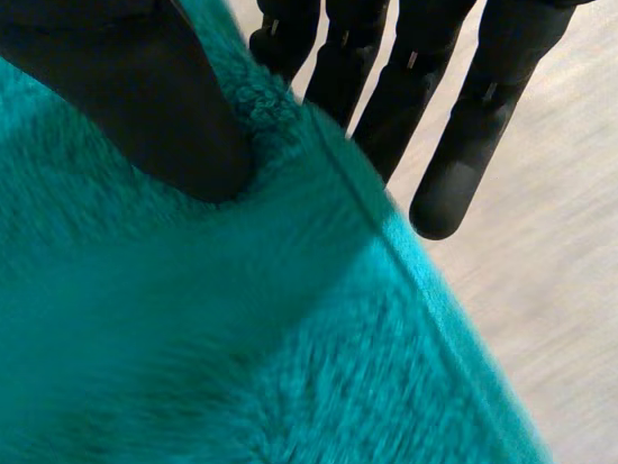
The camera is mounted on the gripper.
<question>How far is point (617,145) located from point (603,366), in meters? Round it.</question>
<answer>0.26 m</answer>
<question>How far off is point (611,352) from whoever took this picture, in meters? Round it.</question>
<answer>0.52 m</answer>
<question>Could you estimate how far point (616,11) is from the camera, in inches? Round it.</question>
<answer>22 in</answer>
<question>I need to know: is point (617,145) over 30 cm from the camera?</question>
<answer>Yes</answer>
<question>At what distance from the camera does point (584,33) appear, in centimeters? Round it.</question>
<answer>55 cm</answer>
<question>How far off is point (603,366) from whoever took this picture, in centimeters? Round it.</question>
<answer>52 cm</answer>
